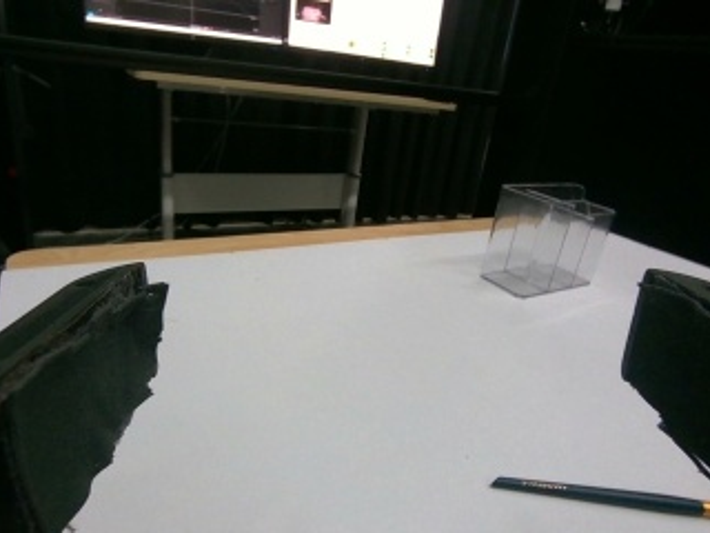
What's the 3D distance point (378, 209) to the brush at (606, 496) (meters)? Tell me briefly. -> It comes to 2.571 m.
What's the 3D distance point (61, 465) to point (671, 209) (meters)? Tell me briefly. -> It comes to 1.282 m.
What's the 3D distance point (502, 363) to point (369, 196) (meters)? Tell me briefly. -> It comes to 2.398 m.
